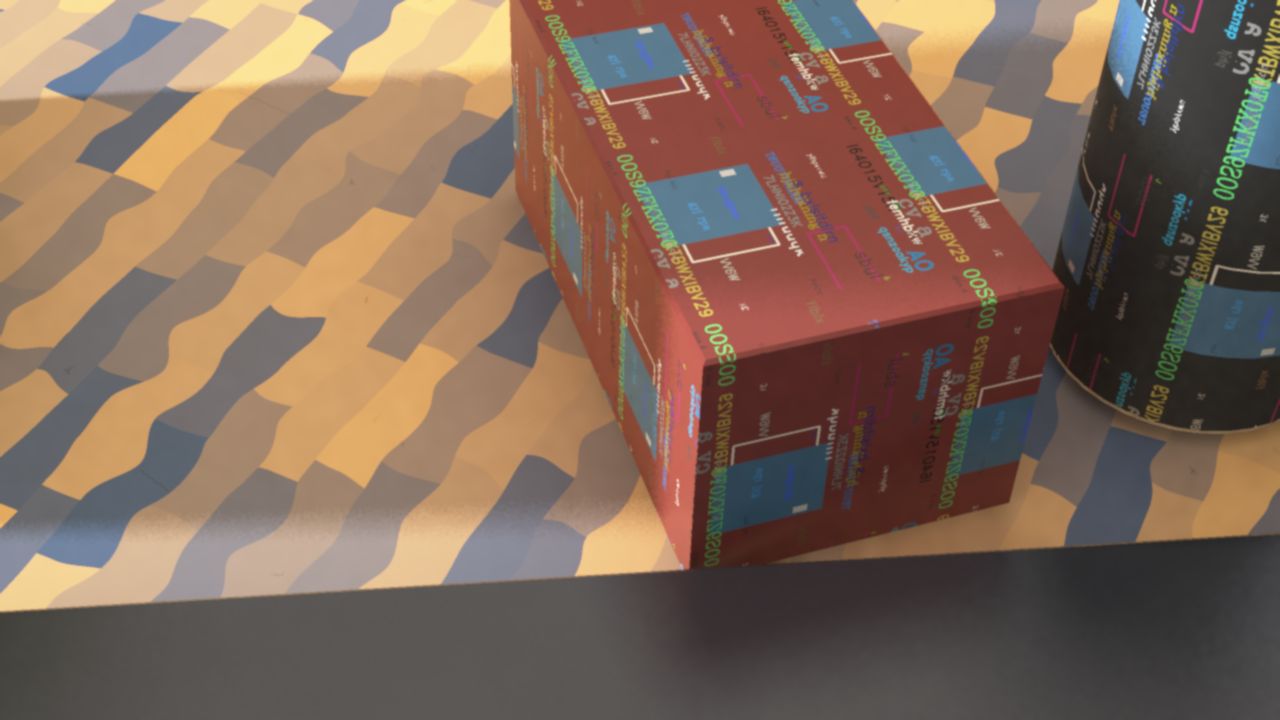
Between the box at (777, 269) and the spot at pixel (412, 357), the lens is nearest to the box at (777, 269).
The photo places the spot at pixel (742, 365) at a depth of 333 millimeters.
Along the camera's viewing axis, the spot at pixel (840, 533) is 380 millimeters out.
The estimated depth of the spot at pixel (959, 698) from the camera is 342 millimeters.
From the box at (777, 269) to the spot at pixel (840, 533) it is 65 millimeters.
The 3D distance between the spot at pixel (412, 357) and the spot at pixel (542, 430) comes to 39 millimeters.
The spot at pixel (959, 698) lies at a distance from the spot at pixel (1035, 551) of about 42 millimeters.
Between the spot at pixel (546, 604) and the spot at pixel (742, 365), the distance is 65 millimeters.
